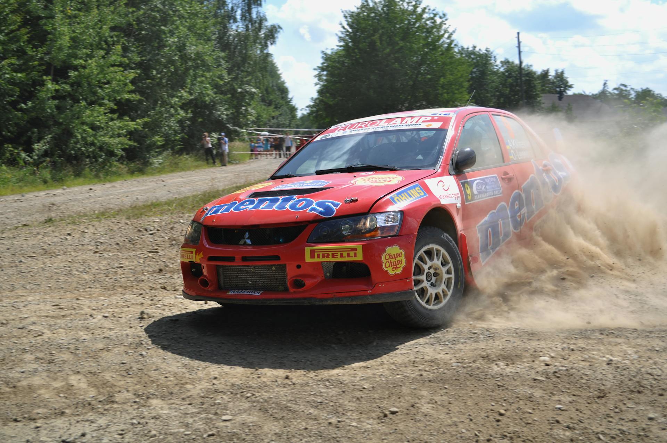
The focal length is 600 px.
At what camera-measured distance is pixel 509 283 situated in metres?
5.78

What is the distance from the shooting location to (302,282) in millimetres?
4262

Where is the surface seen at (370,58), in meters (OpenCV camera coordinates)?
(2.44, -10.68, 39.41)

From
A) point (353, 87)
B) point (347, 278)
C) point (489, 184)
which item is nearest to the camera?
point (347, 278)

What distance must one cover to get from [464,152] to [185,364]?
9.45 feet

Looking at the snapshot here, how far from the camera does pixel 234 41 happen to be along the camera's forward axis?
41406 mm

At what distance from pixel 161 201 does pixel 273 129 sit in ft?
92.8

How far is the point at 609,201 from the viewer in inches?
313

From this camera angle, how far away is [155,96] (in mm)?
27734

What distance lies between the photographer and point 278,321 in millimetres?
5043

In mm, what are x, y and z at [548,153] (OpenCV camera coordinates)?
(2598, -828, 7285)

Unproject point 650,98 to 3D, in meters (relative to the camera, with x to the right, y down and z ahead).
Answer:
(10.38, -4.02, 19.75)

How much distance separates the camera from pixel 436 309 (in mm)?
4602

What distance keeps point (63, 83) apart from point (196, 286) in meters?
19.8

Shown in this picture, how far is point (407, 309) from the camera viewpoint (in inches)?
174

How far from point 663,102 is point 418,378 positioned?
65.2 ft

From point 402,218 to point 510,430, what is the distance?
1.83 metres

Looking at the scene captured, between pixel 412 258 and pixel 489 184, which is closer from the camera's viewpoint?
pixel 412 258

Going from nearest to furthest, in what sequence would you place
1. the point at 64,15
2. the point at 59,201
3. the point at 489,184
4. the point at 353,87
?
the point at 489,184, the point at 59,201, the point at 64,15, the point at 353,87

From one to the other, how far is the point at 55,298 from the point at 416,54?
120 feet

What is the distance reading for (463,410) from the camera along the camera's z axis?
123 inches

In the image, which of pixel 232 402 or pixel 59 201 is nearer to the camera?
pixel 232 402

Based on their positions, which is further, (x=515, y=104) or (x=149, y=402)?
(x=515, y=104)
